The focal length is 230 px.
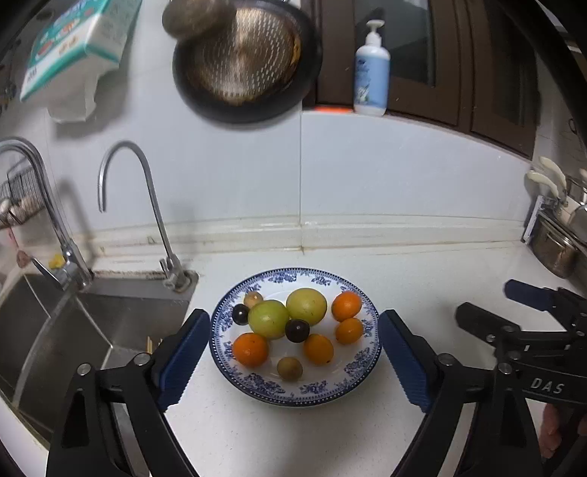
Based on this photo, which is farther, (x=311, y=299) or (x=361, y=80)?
(x=361, y=80)

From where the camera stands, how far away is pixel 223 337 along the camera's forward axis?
259 millimetres

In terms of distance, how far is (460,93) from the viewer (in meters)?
0.35

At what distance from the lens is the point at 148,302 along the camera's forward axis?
338mm

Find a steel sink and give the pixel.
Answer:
(89, 332)

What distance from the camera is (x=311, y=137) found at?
35.0 centimetres

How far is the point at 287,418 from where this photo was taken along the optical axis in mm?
182

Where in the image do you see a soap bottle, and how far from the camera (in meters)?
[372, 75], 0.300 meters

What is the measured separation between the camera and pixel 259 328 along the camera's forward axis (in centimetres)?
24.7

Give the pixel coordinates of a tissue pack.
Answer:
[77,41]

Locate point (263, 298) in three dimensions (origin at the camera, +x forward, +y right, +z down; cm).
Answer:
(30.9, -4.1, 8.1)

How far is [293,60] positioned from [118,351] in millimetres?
710

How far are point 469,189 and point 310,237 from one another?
15.00 inches

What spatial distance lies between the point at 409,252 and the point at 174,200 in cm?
46.8

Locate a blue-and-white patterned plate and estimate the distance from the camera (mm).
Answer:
[296, 274], 361 mm

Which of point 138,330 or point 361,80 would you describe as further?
point 138,330

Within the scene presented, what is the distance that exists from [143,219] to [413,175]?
1.768ft

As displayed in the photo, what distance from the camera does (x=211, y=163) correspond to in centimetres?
36.2

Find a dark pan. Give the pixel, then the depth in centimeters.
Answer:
(247, 60), 24.2 centimeters

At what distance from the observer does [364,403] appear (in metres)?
0.19

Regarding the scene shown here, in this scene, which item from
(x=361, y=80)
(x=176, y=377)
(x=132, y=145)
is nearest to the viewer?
(x=176, y=377)

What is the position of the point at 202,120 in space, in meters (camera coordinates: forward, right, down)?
(0.321, -0.147, -0.192)
